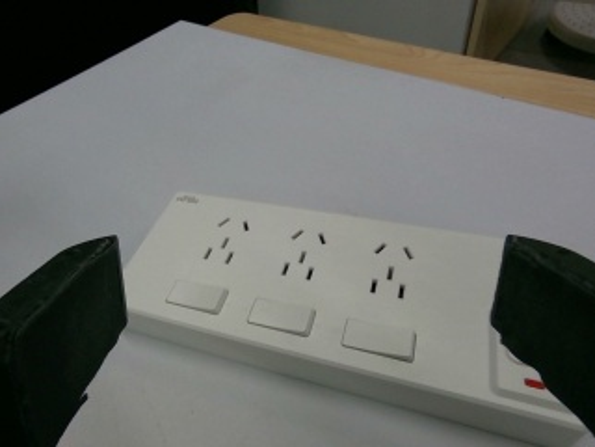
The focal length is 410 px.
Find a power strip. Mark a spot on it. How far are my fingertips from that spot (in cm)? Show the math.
Where the fingertips would meet: at (304, 246), depth ≈ 11.2 cm
Power strip: at (341, 300), depth ≈ 18.7 cm
Ahead = object depth - fingertip depth = 18.7 - 11.2 = 7.5 cm
Right of the fingertips ≈ 2.3 cm
Down from the fingertips ≈ 2.9 cm
Total distance = √(ahead² + right² + down²) = √(7.5² + 2.3² + 2.9²) = 8.4 cm
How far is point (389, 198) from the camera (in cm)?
26.2
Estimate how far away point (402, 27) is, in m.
1.364
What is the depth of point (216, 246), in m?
0.220
